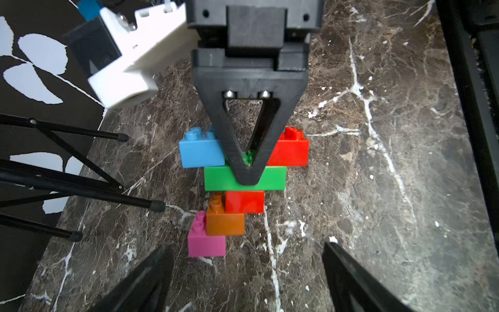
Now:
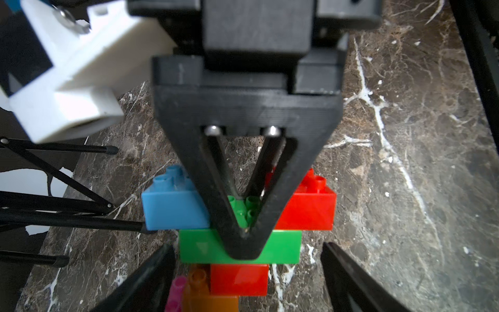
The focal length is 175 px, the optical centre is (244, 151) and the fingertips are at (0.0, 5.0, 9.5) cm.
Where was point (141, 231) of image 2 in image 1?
[150, 208]
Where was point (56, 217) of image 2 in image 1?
[78, 187]
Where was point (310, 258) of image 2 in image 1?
[301, 231]
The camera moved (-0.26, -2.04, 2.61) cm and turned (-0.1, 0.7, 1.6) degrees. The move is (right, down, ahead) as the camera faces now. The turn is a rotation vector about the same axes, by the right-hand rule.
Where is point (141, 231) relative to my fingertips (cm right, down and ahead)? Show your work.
Same point in image 1: (150, 208)
Lens distortion: small
With the camera's turn undone = (150, 208) rotated by (0.1, -0.7, -1.6) degrees = (149, 211)
Shift in y = 211 - 231 = -20 px
Pixels from centre = 211 - 151 = 60 px
Depth = (focal length * move down - pixels from centre * move ahead) / shift = (175 * (-2.04) - 60 * 2.61) / (-20) = (-357 - 156.6) / (-20) = -513.6 / (-20) = 25.7 cm
Right of the camera ~ -15.2 cm
Down from the camera ~ 11.0 cm
From the fingertips = (right, down, depth) - fingertips = (-15.2, 11.0, 25.7) - (0.0, 5.0, 9.5) = (-15.2, 6.0, 16.2) cm
Between the fingers? no
